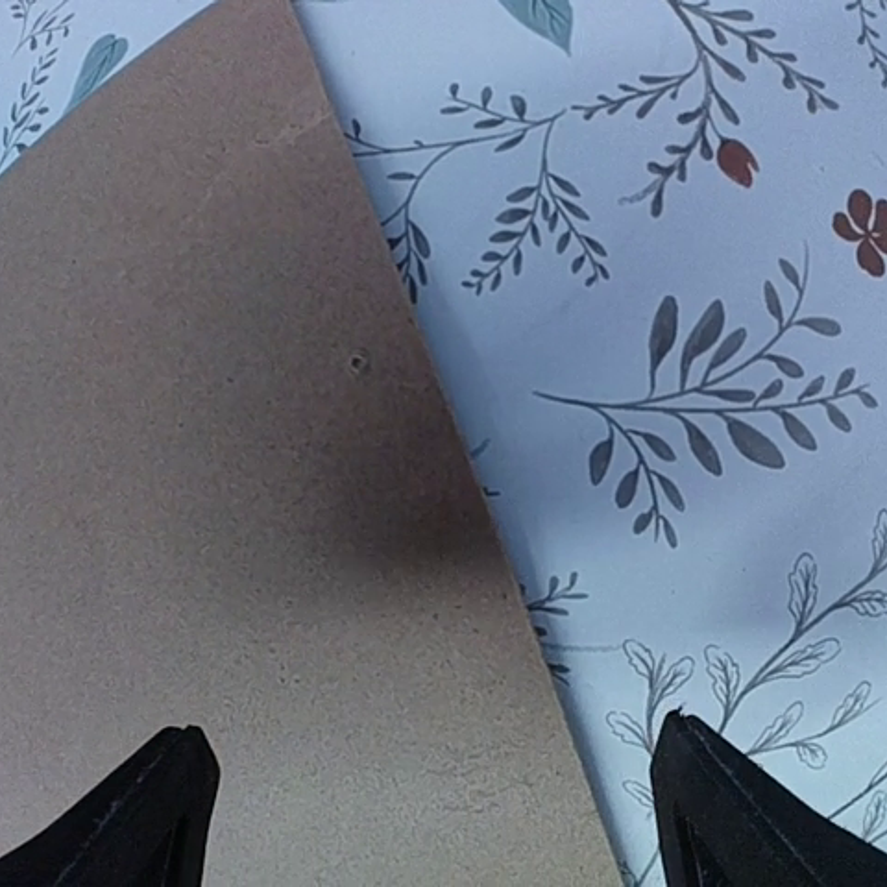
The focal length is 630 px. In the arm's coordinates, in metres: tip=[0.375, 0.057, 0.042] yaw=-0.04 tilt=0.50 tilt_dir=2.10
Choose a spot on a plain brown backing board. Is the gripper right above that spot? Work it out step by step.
Plain brown backing board: pixel (132, 507)
Where the gripper would land: (471, 689)
Error right in the picture ≈ -0.085 m
Error up in the picture ≈ 0.036 m
Picture right, in the arm's axes = (cos(yaw), sin(yaw)) = (cos(-0.04), sin(-0.04)) = (0.999, -0.040)
Picture up, in the arm's axes = (-sin(yaw), cos(yaw)) = (0.040, 0.999)
Move = error right × picture right + error up × picture up = -0.085 × (0.999, -0.040) + 0.036 × (0.040, 0.999) = (-0.083, 0.039) m
Goal = tip + move = (0.375, 0.057) + (-0.083, 0.039) = (0.292, 0.096) m
Distance to move = √((-0.083)² + 0.039²) = 0.092 m
Lined up (within 0.02 m)? 0.092 ≥ 0.02, so no
